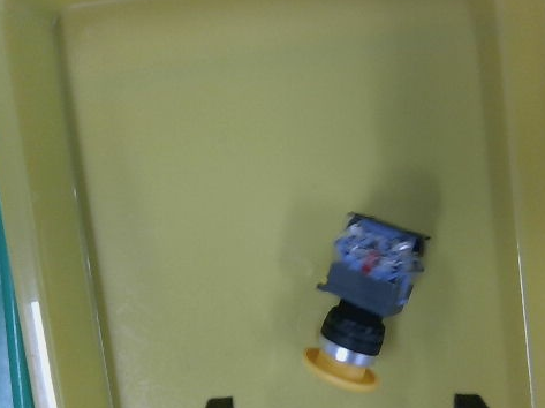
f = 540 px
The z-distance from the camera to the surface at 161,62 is 273 mm.
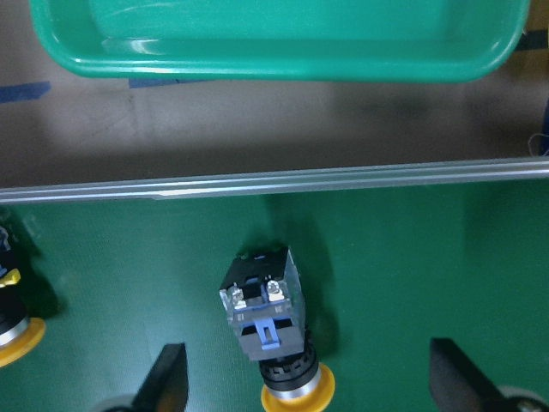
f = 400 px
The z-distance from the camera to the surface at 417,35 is 217 mm.
